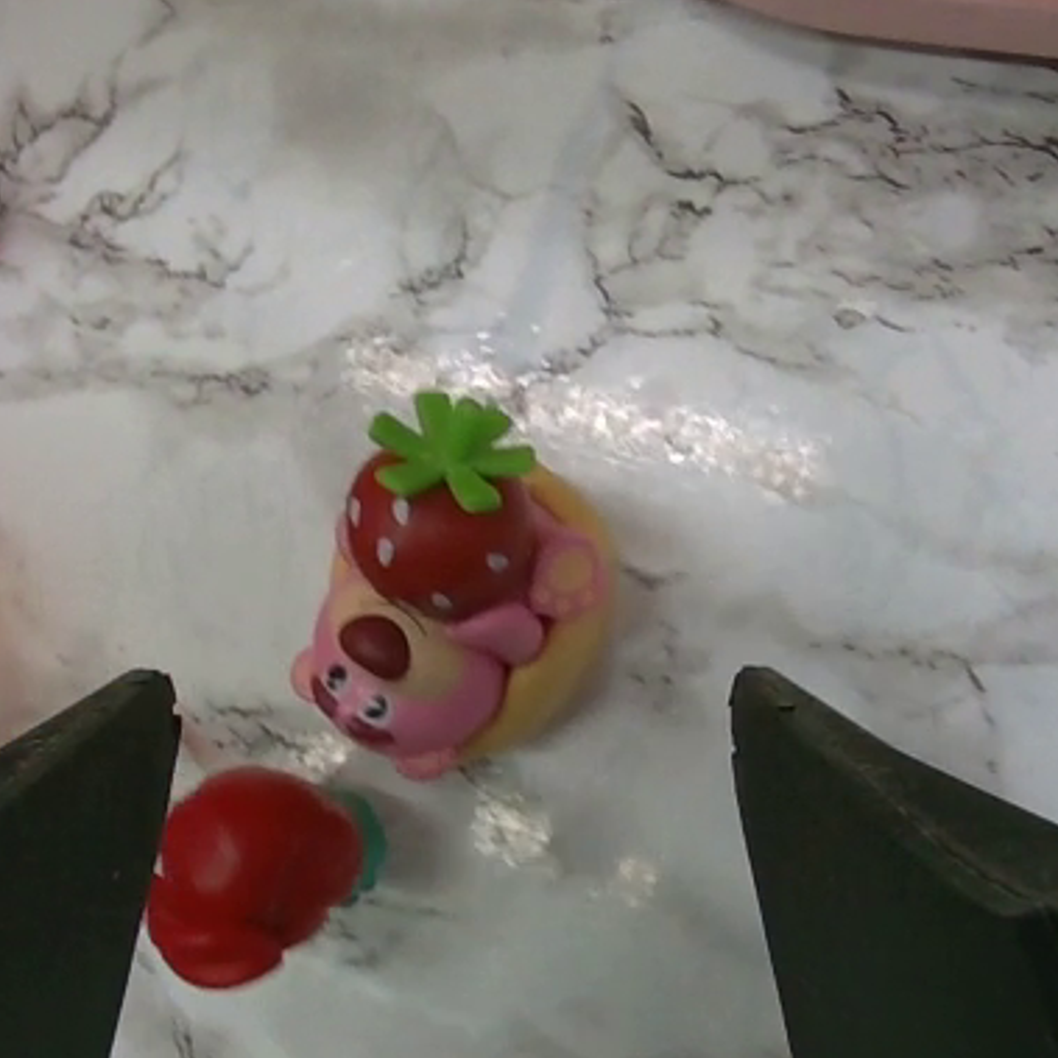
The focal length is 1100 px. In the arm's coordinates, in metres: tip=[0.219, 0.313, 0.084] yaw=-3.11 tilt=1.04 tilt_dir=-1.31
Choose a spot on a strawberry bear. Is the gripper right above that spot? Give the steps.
Strawberry bear: at (445, 601)
Where the gripper would land: (570, 699)
Error right in the picture ~ -0.009 m
Error up in the picture ~ 0.016 m
Picture right, in the arm's axes = (cos(yaw), sin(yaw)) = (cos(-3.11), sin(-3.11)) = (-1.000, -0.032)
Picture up, in the arm's axes = (-sin(yaw), cos(yaw)) = (0.032, -1.000)
Move = error right * picture right + error up * picture up = -0.009 * (-1.000, -0.032) + 0.016 * (0.032, -1.000) = (0.010, -0.016) m
Goal = tip + move = (0.219, 0.313) + (0.010, -0.016) = (0.229, 0.297) m
Length of the move = sqrt(0.010**2 + (-0.016)**2) = 0.019 m
Lined up (within 0.02 m)? 0.019 < 0.02, so yes
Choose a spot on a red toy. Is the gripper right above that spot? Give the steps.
Red toy: at (252, 872)
Where the gripper would land: (570, 699)
Error right in the picture ~ -0.046 m
Error up in the picture ~ -0.028 m
Picture right, in the arm's axes = (cos(yaw), sin(yaw)) = (cos(-3.11), sin(-3.11)) = (-1.000, -0.032)
Picture up, in the arm's axes = (-sin(yaw), cos(yaw)) = (0.032, -1.000)
Move = error right * picture right + error up * picture up = -0.046 * (-1.000, -0.032) + (-0.028) * (0.032, -1.000) = (0.045, 0.029) m
Goal = tip + move = (0.219, 0.313) + (0.045, 0.029) = (0.264, 0.342) m
Length of the move = sqrt(0.045**2 + 0.029**2) = 0.054 m
Lined up (within 0.02 m)? 0.054 >= 0.02, so no
